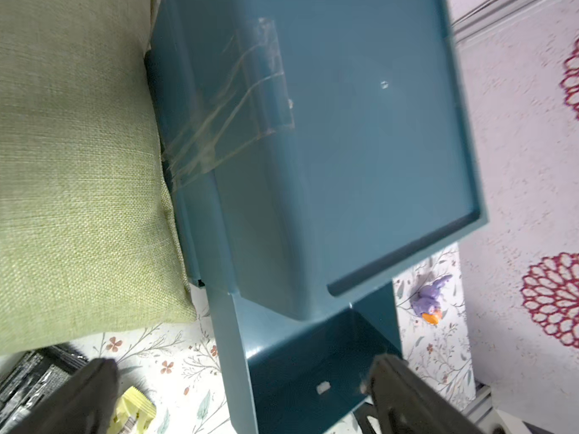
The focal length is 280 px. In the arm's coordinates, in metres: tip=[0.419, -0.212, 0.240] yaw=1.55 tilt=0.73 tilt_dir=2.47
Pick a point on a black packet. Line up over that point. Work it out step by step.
Black packet: at (47, 366)
Going straight down, the gripper lands at: (161, 295)
Gap right in the image ≈ -0.081 m
Gap up in the image ≈ -0.063 m
Image right, in the arm's axes = (cos(yaw), sin(yaw)) = (cos(1.55), sin(1.55)) = (0.021, 1.000)
Image up, in the arm's axes = (-sin(yaw), cos(yaw)) = (-1.000, 0.021)
Move = gap right · image right + gap up · image up = -0.081 · (0.021, 1.000) + (-0.063) · (-1.000, 0.021) = (0.061, -0.082) m
New position = tip + move = (0.419, -0.212) + (0.061, -0.082) = (0.480, -0.294) m
Length of the move = √(0.061² + (-0.082)²) = 0.102 m
Already lined up (within 0.02 m)? 0.102 ≥ 0.02, so no
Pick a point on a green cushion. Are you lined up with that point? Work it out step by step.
Green cushion: at (22, 241)
Going straight down, the gripper lands at: (161, 295)
Gap right in the image ≈ -0.084 m
Gap up in the image ≈ 0.041 m
Image right, in the arm's axes = (cos(yaw), sin(yaw)) = (cos(1.55), sin(1.55)) = (0.021, 1.000)
Image up, in the arm's axes = (-sin(yaw), cos(yaw)) = (-1.000, 0.021)
Move = gap right · image right + gap up · image up = -0.084 · (0.021, 1.000) + 0.041 · (-1.000, 0.021) = (-0.043, -0.083) m
New position = tip + move = (0.419, -0.212) + (-0.043, -0.083) = (0.376, -0.295) m
Length of the move = √((-0.043)² + (-0.083)²) = 0.093 m
Lined up (within 0.02 m)? 0.093 ≥ 0.02, so no
